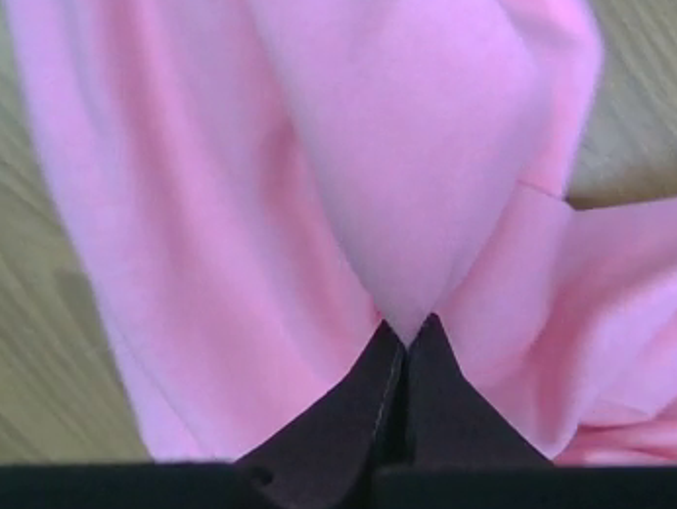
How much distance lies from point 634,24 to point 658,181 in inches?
1.72

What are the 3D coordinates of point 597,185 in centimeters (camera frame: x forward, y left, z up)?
(20.8, -7.2, 1.9)

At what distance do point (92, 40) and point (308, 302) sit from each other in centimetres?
8.3

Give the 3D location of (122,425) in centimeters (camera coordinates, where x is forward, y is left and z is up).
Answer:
(23.5, 6.2, -5.0)

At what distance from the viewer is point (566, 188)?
8.22 inches

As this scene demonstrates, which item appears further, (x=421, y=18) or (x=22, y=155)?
(x=22, y=155)

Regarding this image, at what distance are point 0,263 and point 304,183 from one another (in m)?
0.09

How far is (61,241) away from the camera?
0.717 ft

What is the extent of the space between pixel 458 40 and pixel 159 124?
7.7cm

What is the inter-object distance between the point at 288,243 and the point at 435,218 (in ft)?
0.13

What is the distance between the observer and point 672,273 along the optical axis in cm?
19.7

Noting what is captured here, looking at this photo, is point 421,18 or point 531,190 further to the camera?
point 531,190

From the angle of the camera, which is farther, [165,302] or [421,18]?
[165,302]

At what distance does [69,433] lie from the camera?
236 millimetres

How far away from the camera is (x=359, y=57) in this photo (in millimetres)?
187

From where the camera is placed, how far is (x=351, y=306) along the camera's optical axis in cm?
21.3

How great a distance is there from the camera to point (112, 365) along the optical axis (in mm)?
229

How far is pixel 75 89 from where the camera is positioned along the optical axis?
0.20 meters

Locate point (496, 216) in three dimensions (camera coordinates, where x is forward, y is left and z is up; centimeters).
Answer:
(20.1, -4.2, 1.0)

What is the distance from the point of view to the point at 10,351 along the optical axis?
229 mm

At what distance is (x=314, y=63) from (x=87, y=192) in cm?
6.4
